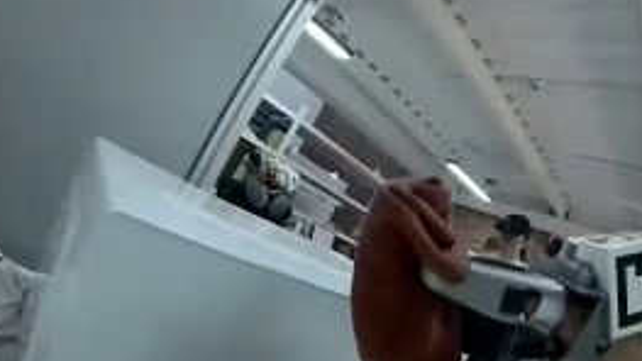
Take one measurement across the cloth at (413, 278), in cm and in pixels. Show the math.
Physical size ~ 7.4 cm
Endpoints: (352, 278), (462, 278)
Size in the image = 462 - 352 = 110 px
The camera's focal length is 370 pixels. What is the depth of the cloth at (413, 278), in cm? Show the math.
Distance from the camera = focal length * physical size / size in the image = 370 * 7.4 / 110 = 24.9 cm
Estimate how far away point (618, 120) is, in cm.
277.8
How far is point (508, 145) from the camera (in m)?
4.166
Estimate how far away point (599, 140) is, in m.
3.212
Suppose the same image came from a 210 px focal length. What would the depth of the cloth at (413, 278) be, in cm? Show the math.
Distance from the camera = focal length * physical size / size in the image = 210 * 7.4 / 110 = 14.1 cm
